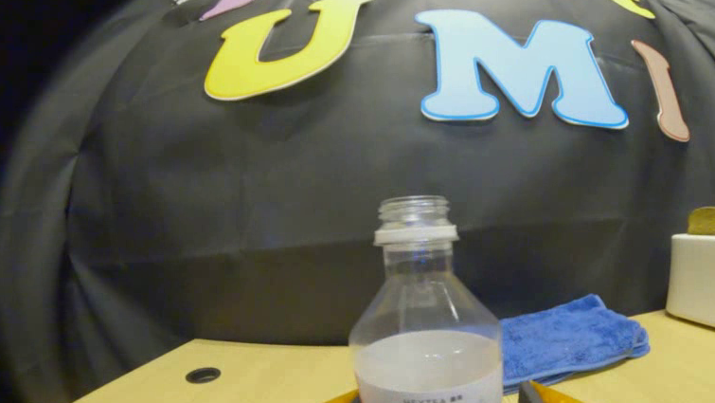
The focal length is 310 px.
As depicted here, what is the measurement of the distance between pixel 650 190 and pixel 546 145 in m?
0.243

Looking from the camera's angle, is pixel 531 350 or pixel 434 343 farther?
pixel 531 350

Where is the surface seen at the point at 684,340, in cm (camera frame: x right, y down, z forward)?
(45.9, 20.2, 19.0)

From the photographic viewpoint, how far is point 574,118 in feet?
1.331

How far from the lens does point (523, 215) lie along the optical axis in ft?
1.319

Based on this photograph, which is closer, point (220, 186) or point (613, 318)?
point (613, 318)

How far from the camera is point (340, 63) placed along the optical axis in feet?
1.621

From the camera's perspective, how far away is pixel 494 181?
41.6 centimetres

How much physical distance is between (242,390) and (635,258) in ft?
2.250

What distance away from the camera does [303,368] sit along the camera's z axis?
0.374 m

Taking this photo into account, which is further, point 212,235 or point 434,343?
point 212,235

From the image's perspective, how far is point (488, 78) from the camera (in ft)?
1.458

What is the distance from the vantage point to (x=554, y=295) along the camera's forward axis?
15.15 inches

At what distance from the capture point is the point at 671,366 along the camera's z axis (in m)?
0.154

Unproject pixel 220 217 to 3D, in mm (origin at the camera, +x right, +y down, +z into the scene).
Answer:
(-239, 19, 487)

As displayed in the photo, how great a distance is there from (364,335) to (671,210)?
648 mm

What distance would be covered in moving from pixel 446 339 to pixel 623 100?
25.10 inches

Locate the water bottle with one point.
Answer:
(428, 388)
